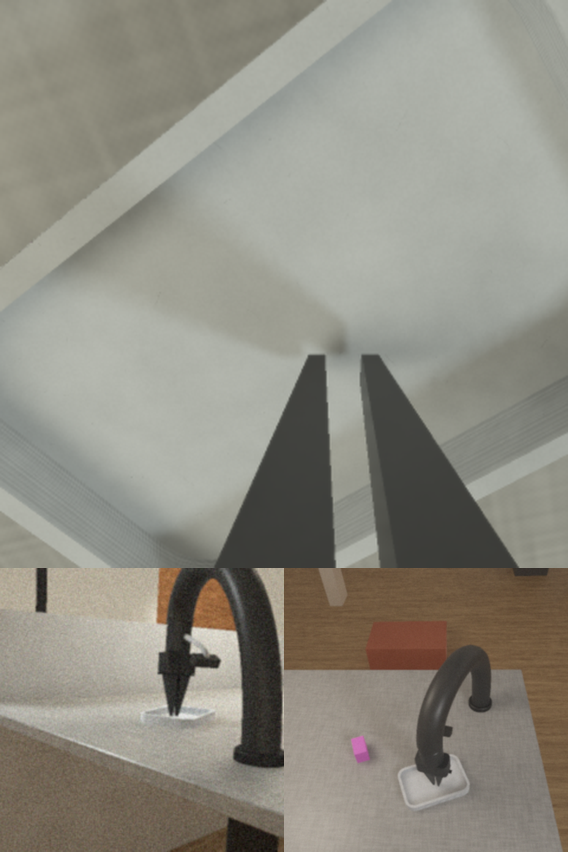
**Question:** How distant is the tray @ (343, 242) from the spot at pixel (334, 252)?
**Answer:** 0.4 cm.

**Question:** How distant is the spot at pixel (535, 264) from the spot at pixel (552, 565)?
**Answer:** 14.0 cm.

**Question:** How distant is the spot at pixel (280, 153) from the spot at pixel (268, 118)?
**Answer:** 0.9 cm.

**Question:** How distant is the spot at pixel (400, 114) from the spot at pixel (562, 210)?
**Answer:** 5.4 cm.

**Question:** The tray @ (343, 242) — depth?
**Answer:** 15.3 cm.

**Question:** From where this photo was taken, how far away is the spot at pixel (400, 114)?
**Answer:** 13.7 cm.

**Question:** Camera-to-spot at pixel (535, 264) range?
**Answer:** 15.5 cm.

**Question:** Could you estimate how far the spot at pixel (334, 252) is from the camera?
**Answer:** 15.4 cm.

